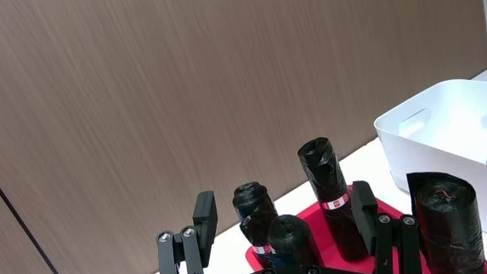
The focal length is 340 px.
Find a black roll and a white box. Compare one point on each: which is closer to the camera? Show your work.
Black roll: pixel (294, 245), depth: about 27.5 cm
White box: pixel (460, 122), depth: about 58.1 cm
Comparison: 27.5 < 58.1
Closer: black roll
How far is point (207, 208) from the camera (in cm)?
16.8
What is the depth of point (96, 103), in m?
0.467
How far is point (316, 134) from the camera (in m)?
0.637
